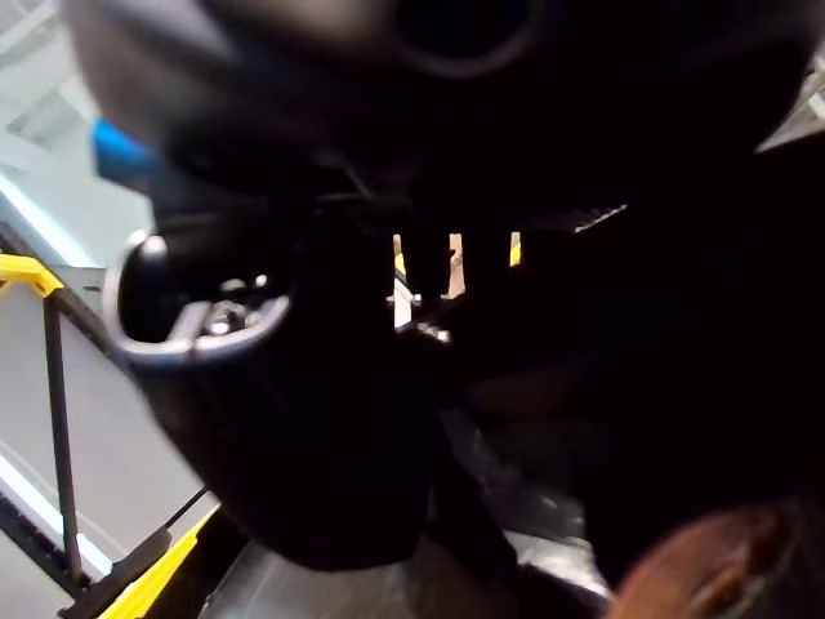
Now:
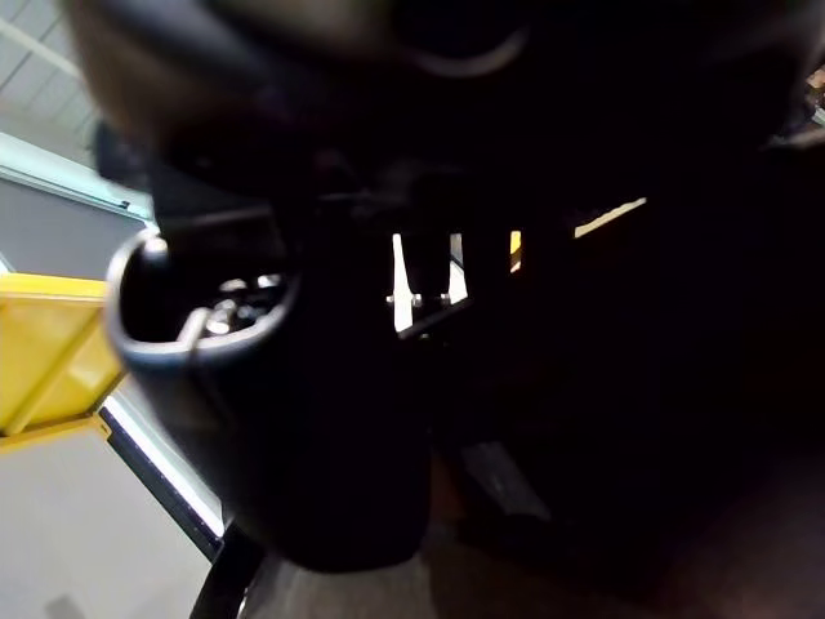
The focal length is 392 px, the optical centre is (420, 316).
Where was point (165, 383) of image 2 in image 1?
on the gripper
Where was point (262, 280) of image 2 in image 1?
moved
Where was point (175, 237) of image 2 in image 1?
on the gripper
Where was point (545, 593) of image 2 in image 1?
out of view
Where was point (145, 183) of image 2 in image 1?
on the gripper
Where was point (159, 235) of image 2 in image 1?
on the gripper
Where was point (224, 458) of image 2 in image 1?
on the gripper
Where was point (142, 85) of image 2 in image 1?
on the gripper
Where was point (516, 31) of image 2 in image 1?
on the gripper
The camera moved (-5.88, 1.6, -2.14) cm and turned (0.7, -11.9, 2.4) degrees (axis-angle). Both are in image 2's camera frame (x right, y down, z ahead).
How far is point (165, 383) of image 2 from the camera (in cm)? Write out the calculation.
Match in image 1: it moves with the camera, so can't triangulate
Depth ≈ 5.9 cm
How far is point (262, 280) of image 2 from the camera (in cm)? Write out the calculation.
Match in image 1: it moved, so can't triangulate
Depth ≈ 6.3 cm
